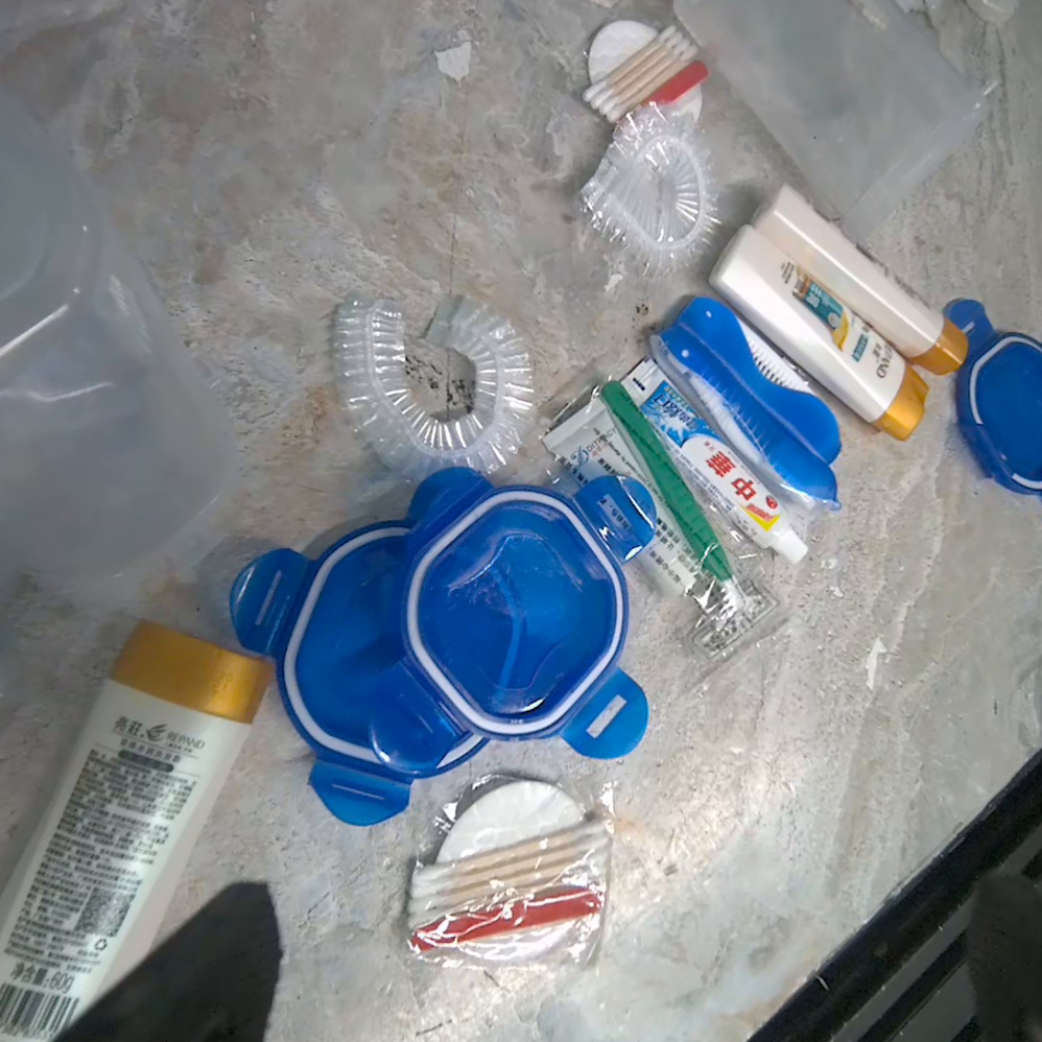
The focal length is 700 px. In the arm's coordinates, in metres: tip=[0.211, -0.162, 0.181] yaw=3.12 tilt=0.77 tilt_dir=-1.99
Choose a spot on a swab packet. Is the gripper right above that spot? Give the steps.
Swab packet: pixel (511, 875)
Going straight down, the gripper lands at: (454, 765)
Offset right in the image ≈ 0.023 m
Offset up in the image ≈ -0.038 m
Image right, in the arm's axes = (cos(yaw), sin(yaw)) = (cos(3.12), sin(3.12)) = (-1.000, 0.022)
Image up, in the arm's axes = (-sin(yaw), cos(yaw)) = (-0.022, -1.000)
Move = offset right × image right + offset up × image up = 0.023 × (-1.000, 0.022) + (-0.038) × (-0.022, -1.000) = (-0.022, 0.039) m
Target = tip + move = (0.211, -0.162) + (-0.022, 0.039) = (0.189, -0.123) m
Distance to move = √((-0.022)² + 0.039²) = 0.045 m
Lined up (within 0.02 m)? 0.045 ≥ 0.02, so no
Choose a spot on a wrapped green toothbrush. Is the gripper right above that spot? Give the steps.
Wrapped green toothbrush: pixel (659, 471)
Going straight down, the gripper lands at: (454, 765)
Offset right in the image ≈ 0.079 m
Offset up in the image ≈ 0.107 m
Image right, in the arm's axes = (cos(yaw), sin(yaw)) = (cos(3.12), sin(3.12)) = (-1.000, 0.022)
Image up, in the arm's axes = (-sin(yaw), cos(yaw)) = (-0.022, -1.000)
Move = offset right × image right + offset up × image up = 0.079 × (-1.000, 0.022) + 0.107 × (-0.022, -1.000) = (-0.081, -0.105) m
Target = tip + move = (0.211, -0.162) + (-0.081, -0.105) = (0.130, -0.267) m
Distance to move = √((-0.081)² + (-0.105)²) = 0.133 m
Lined up (within 0.02 m)? 0.133 ≥ 0.02, so no
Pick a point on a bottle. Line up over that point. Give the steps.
Bottle: pixel (111, 841)
Going straight down, the gripper lands at: (454, 765)
Offset right in the image ≈ -0.097 m
Offset up in the image ≈ -0.014 m
Image right, in the arm's axes = (cos(yaw), sin(yaw)) = (cos(3.12), sin(3.12)) = (-1.000, 0.022)
Image up, in the arm's axes = (-sin(yaw), cos(yaw)) = (-0.022, -1.000)
Move = offset right × image right + offset up × image up = -0.097 × (-1.000, 0.022) + (-0.014) × (-0.022, -1.000) = (0.097, 0.012) m
Target = tip + move = (0.211, -0.162) + (0.097, 0.012) = (0.308, -0.150) m
Distance to move = √(0.097² + 0.012²) = 0.098 m
Lined up to begin with (within 0.02 m)? 0.098 ≥ 0.02, so no
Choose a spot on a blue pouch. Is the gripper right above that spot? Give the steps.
Blue pouch: pixel (754, 403)
Going straight down, the gripper lands at: (454, 765)
Offset right in the image ≈ 0.128 m
Offset up in the image ≈ 0.142 m
Image right, in the arm's axes = (cos(yaw), sin(yaw)) = (cos(3.12), sin(3.12)) = (-1.000, 0.022)
Image up, in the arm's axes = (-sin(yaw), cos(yaw)) = (-0.022, -1.000)
Move = offset right × image right + offset up × image up = 0.128 × (-1.000, 0.022) + 0.142 × (-0.022, -1.000) = (-0.131, -0.139) m
Target = tip + move = (0.211, -0.162) + (-0.131, -0.139) = (0.080, -0.301) m
Distance to move = √((-0.131)² + (-0.139)²) = 0.191 m
Lined up (within 0.02 m)? 0.191 ≥ 0.02, so no
